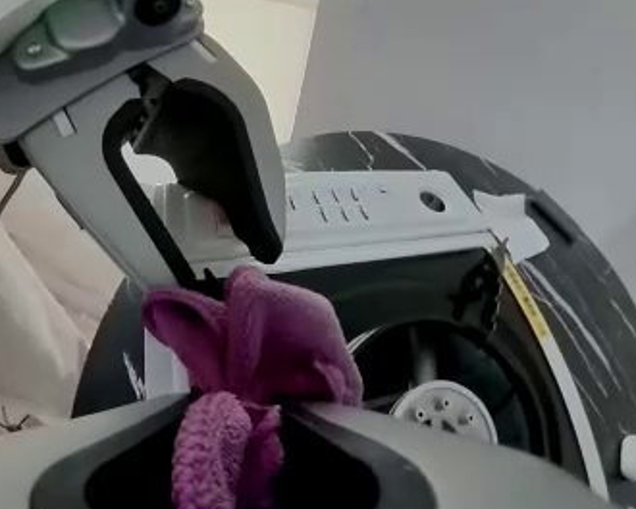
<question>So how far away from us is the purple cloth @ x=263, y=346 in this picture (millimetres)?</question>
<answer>105 millimetres</answer>
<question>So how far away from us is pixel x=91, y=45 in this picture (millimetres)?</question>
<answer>65 millimetres</answer>
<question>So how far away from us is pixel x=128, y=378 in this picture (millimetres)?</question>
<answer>169 millimetres</answer>
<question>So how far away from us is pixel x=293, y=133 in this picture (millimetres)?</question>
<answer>794 millimetres</answer>
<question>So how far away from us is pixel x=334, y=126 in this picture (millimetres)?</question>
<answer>761 millimetres</answer>
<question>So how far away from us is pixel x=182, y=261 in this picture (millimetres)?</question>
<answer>107 millimetres</answer>
